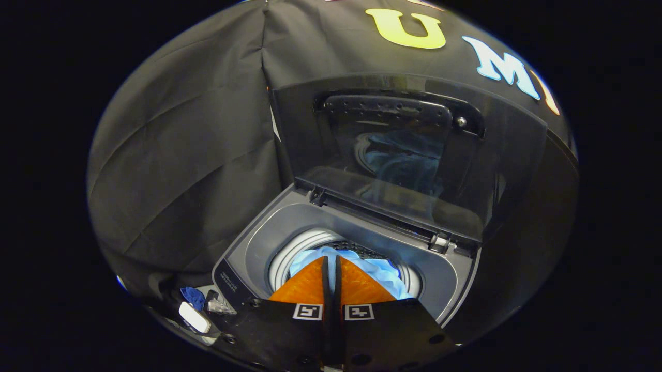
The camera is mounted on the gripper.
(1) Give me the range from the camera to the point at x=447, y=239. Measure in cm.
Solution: 19.4 cm.
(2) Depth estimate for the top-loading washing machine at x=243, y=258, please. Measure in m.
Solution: The top-loading washing machine at x=243, y=258 sits about 0.251 m away.
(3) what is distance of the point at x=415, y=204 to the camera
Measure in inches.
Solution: Estimated at 9.1 in.
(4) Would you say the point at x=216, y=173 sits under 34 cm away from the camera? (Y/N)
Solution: N
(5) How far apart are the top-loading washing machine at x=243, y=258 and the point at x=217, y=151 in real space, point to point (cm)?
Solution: Best guess: 48.7 cm.
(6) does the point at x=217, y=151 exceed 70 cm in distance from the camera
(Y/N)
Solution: N
